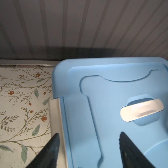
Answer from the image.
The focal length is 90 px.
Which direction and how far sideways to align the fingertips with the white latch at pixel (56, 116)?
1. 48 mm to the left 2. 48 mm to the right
1

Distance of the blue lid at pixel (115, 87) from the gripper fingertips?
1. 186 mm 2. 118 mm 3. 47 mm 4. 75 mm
2

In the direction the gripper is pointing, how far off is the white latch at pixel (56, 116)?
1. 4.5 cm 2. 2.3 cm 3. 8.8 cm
1

